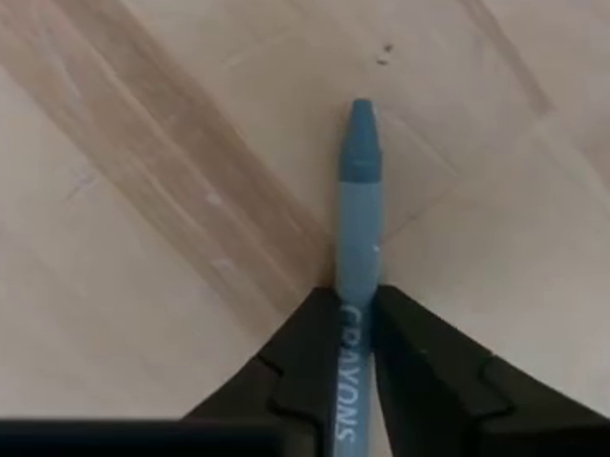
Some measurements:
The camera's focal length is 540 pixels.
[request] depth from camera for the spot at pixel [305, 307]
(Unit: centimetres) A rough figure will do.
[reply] 9 centimetres
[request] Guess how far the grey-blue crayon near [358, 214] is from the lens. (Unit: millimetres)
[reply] 95 millimetres
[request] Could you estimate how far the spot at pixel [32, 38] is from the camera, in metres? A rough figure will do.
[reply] 0.08 metres
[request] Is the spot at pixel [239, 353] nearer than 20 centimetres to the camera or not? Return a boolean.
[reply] True
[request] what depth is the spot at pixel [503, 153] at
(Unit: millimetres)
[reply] 96 millimetres
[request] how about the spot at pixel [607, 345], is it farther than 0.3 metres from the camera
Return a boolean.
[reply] False
